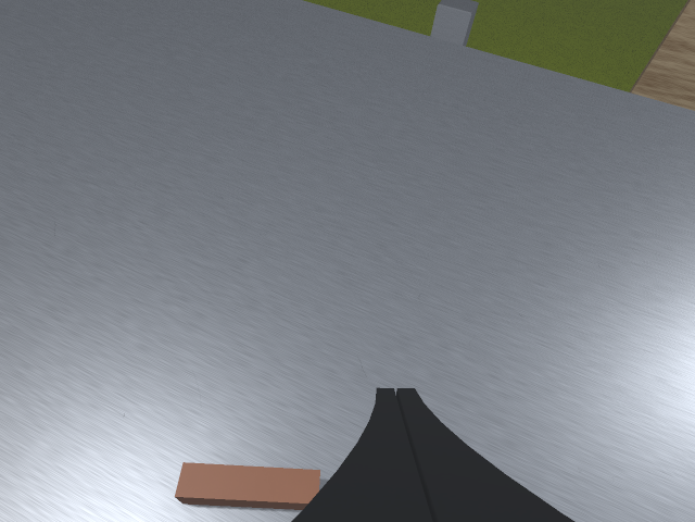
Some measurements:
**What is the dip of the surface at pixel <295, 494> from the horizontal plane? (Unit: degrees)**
0

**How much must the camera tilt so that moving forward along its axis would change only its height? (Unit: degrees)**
39

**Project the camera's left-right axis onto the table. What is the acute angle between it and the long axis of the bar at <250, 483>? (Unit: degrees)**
2

